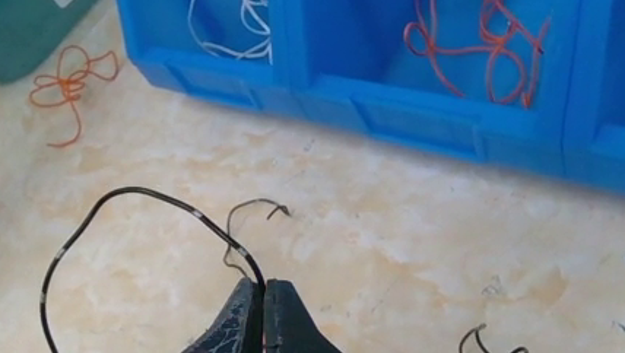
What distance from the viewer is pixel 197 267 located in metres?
0.39

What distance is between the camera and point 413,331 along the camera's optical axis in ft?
1.03

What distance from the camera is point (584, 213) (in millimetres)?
316

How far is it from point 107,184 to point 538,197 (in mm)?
305

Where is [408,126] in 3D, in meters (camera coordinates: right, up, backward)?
(0.050, 0.026, -0.338)

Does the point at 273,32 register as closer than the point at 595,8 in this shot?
No

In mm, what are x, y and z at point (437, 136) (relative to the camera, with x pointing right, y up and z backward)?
(64, 21, -333)

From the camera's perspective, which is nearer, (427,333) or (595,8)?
(595,8)

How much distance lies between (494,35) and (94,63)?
1.172 feet

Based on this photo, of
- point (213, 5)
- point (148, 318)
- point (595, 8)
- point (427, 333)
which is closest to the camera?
point (595, 8)

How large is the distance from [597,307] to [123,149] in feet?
1.14

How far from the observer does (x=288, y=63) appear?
1.176ft

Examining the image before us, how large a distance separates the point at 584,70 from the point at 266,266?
0.20 meters

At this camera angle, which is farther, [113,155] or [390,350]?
[113,155]

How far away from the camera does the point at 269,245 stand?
379 mm

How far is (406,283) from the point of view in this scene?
1.085 feet

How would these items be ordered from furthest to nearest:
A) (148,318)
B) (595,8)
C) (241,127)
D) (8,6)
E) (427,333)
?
(8,6)
(241,127)
(148,318)
(427,333)
(595,8)

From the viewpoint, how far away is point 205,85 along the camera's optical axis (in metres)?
0.43

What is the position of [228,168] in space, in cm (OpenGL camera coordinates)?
(-5.8, 0.5, -43.0)

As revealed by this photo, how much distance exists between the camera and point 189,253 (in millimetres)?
400

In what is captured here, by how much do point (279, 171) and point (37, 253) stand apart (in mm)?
198

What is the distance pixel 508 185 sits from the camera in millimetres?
341

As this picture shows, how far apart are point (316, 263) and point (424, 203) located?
69mm
